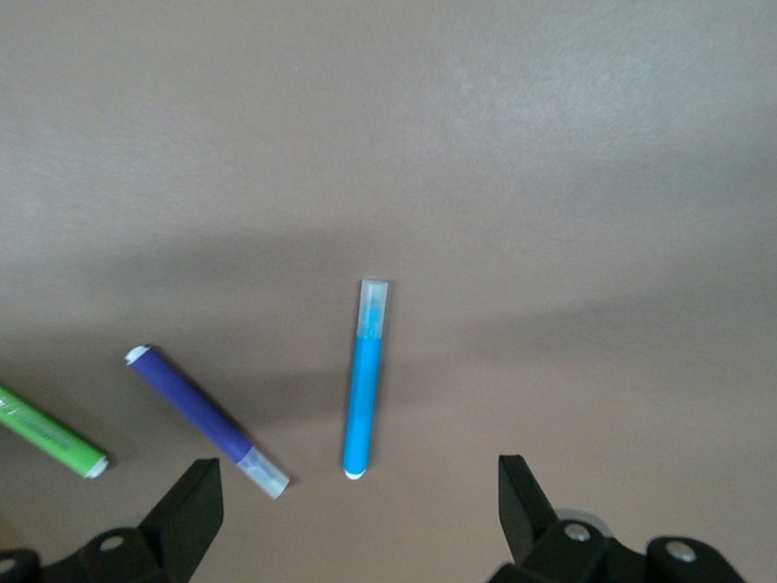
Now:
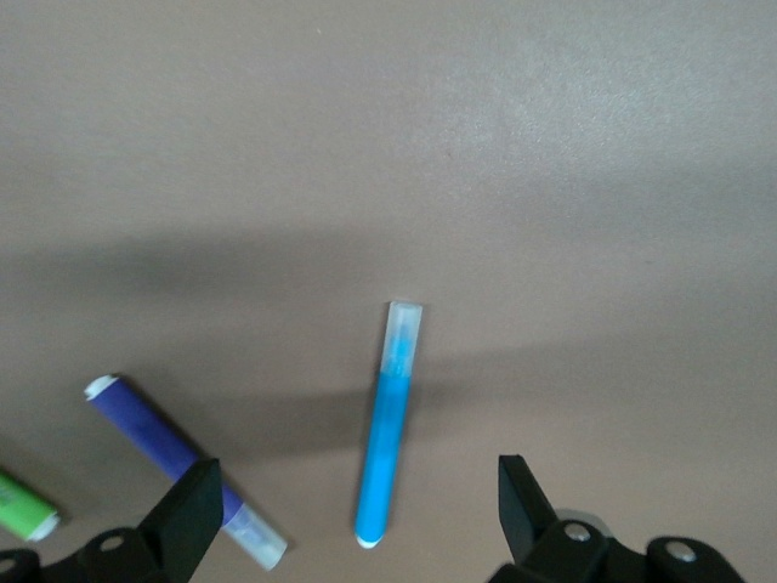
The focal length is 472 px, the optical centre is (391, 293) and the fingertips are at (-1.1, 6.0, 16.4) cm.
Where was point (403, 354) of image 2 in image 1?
[374, 321]
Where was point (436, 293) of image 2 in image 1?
[399, 271]
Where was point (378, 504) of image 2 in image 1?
[360, 445]
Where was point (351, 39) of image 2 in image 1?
[321, 73]
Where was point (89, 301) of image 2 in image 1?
[125, 287]
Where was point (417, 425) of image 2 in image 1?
[390, 379]
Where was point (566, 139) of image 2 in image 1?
[497, 144]
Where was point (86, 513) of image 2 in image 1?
[130, 458]
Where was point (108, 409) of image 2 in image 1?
[144, 373]
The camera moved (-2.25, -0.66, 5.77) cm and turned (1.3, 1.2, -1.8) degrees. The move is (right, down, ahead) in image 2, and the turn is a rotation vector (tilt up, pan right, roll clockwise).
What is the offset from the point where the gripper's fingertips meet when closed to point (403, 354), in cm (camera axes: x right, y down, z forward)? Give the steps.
In image 1: (374, 321)
Lens distortion: small
With the camera's turn undone = (374, 321) rotated by (-1.3, -1.2, 1.8) degrees = (363, 331)
Disparity in x = 363 - 403 = -40 px
Pixels from centre = 363 - 391 = -28 px
Depth = (focal length * move right - pixels from centre * move ahead) / disparity = (472 * (-2.25) - (-28) * 5.77) / (-40) = (-1062 - (-161.56)) / (-40) = -900.44 / (-40) = 22.5 cm
Right of the camera = (x - centre x) * depth / focal length = (403 - 391) * 22.5 / 472 = 0.6 cm
Down from the camera = (y - centre y) * depth / focal length = (354 - 293) * 22.5 / 472 = 2.9 cm
Offset = (right, down, depth) - fingertips = (0.6, 2.9, 22.5) - (-1.1, 6.0, 16.4) = (1.7, -3.1, 6.1) cm
Between the fingers? no
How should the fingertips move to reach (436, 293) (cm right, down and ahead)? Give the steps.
In image 1: (399, 271)
Lens distortion: small
With the camera's turn undone = (399, 271) rotated by (-1.3, -1.2, 1.8) degrees = (390, 282)
Disparity in x = 390 - 436 = -46 px
Pixels from centre = 390 - 391 = -1 px
Depth = (focal length * move right - pixels from centre * move ahead) / disparity = (472 * (-2.25) - (-1) * 5.77) / (-46) = (-1062 - (-5.77)) / (-46) = -1056.23 / (-46) = 23.0 cm
Right of the camera = (x - centre x) * depth / focal length = (436 - 391) * 23.0 / 472 = 2.2 cm
Down from the camera = (y - centre y) * depth / focal length = (293 - 293) * 23.0 / 472 = 0.0 cm
Offset = (right, down, depth) - fingertips = (2.2, 0.0, 23.0) - (-1.1, 6.0, 16.4) = (3.3, -6.0, 6.6) cm
Between the fingers? no
